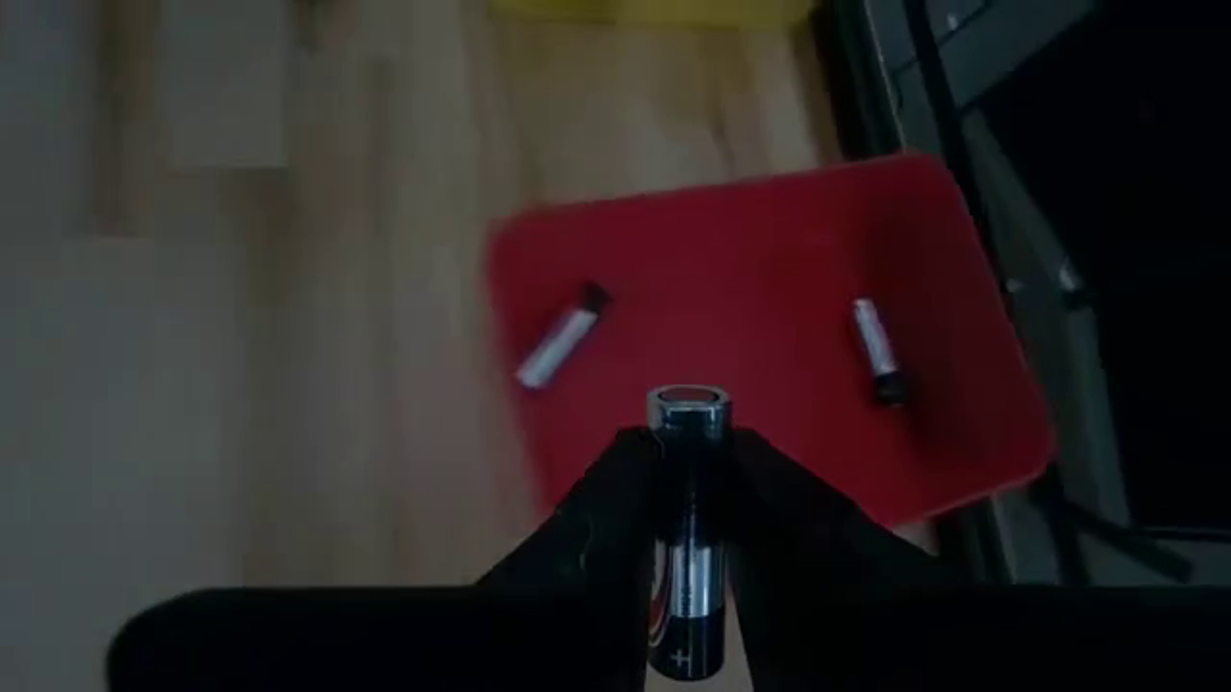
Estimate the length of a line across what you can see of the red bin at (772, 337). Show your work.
Real size ≈ 18.9 cm
Edge pixels: (509, 396), (1010, 323)
Size in pixels = √((1010 - 509)² + (396 - 323)²) = 506 px
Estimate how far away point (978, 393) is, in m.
0.24
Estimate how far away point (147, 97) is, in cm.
22.6
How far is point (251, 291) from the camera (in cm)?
22.1
